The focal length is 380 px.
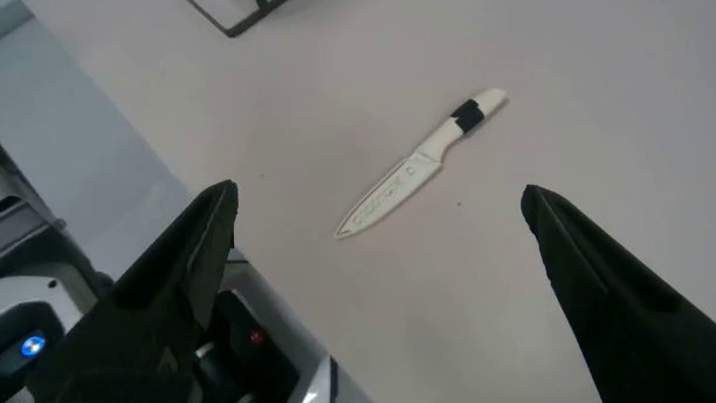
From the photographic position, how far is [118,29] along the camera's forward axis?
17.78 inches

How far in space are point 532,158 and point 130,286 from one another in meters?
0.34

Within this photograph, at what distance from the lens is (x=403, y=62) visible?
0.39 meters

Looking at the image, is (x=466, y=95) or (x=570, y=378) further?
(x=466, y=95)

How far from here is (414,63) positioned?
1.285 ft

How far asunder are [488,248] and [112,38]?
47.8 centimetres

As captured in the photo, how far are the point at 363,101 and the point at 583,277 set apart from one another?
1.038ft

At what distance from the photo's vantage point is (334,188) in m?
0.35

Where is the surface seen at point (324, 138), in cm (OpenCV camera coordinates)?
(-3.2, -6.1, 37.1)

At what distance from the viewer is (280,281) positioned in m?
0.33

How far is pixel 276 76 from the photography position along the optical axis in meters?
0.40

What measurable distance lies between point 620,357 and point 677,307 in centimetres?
1.5

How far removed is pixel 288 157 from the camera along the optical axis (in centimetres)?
36.8

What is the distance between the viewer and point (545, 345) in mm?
293

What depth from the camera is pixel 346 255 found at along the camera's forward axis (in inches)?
13.04

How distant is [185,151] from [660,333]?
0.39 m

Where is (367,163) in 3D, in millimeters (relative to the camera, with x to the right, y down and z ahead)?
(10, -35, 358)

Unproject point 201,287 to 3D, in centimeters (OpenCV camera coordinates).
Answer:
(-3.8, 2.1, 9.3)

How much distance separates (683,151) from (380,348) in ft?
1.04

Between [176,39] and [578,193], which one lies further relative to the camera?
[176,39]
